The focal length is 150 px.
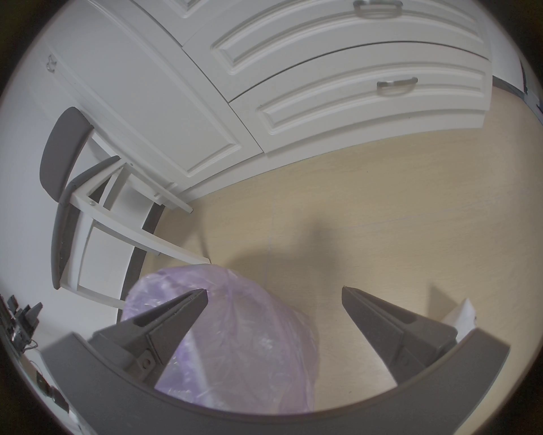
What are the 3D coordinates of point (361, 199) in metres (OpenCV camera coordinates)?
(0.205, -0.041, 0.301)

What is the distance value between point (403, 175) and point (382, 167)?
0.187 feet

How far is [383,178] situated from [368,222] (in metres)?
0.123

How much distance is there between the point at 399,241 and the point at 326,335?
218mm

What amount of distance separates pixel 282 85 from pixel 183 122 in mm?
299

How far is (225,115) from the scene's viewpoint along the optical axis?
13.16 inches

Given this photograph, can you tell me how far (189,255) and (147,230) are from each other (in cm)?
80.6

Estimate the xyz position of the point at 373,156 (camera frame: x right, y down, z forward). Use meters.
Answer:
(0.277, -0.166, 0.332)

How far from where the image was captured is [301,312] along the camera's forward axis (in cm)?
25.6

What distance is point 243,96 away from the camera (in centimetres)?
28.7

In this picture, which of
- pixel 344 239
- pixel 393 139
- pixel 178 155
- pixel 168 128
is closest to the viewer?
pixel 344 239

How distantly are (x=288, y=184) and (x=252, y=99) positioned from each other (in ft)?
0.835

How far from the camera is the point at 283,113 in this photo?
0.322 metres

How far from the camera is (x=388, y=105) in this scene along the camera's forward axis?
242 millimetres

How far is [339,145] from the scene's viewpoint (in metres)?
0.390

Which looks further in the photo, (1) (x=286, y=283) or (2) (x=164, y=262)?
(2) (x=164, y=262)

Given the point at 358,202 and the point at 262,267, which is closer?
the point at 358,202

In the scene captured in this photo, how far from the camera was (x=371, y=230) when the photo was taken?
260mm

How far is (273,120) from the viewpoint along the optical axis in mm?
340

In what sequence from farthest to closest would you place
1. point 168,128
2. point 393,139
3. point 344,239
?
point 168,128
point 393,139
point 344,239

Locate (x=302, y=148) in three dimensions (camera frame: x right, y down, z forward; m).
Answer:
(0.095, -0.212, 0.417)

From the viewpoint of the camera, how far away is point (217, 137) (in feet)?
1.302

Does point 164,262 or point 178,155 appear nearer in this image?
point 178,155
